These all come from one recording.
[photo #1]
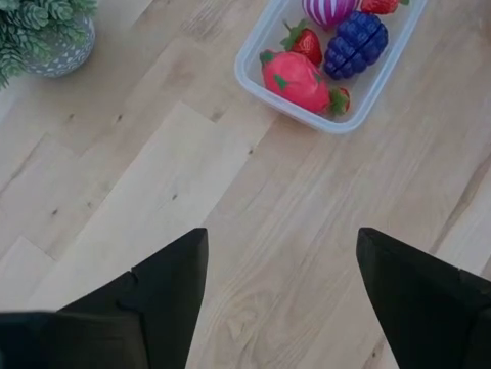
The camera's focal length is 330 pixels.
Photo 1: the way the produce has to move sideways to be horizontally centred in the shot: left.
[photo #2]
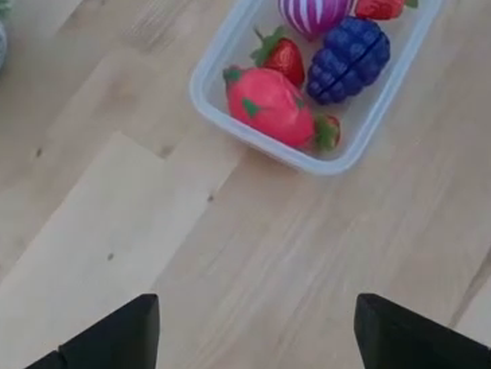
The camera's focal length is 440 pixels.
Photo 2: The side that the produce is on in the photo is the right.
